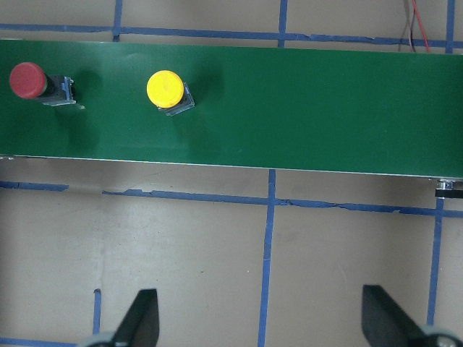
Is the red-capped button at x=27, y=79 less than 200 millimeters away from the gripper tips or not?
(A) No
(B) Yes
(A)
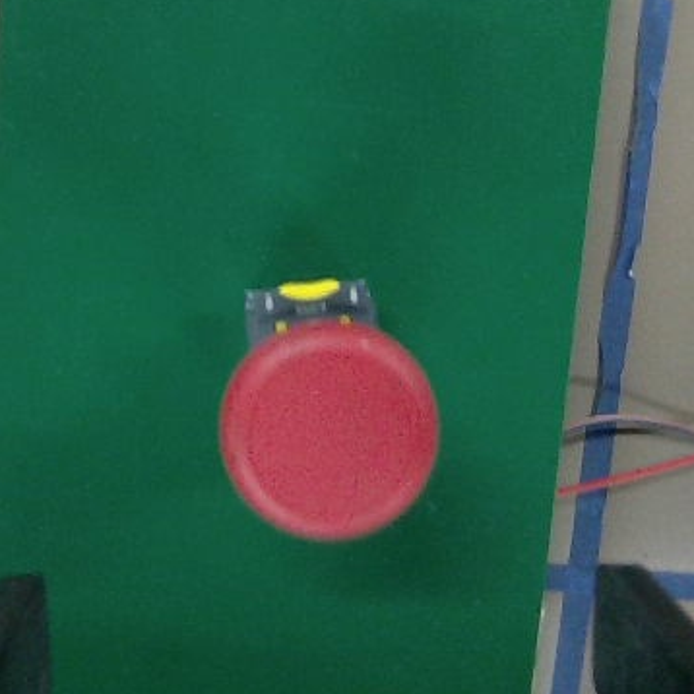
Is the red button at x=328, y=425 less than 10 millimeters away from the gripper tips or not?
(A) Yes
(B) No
(B)
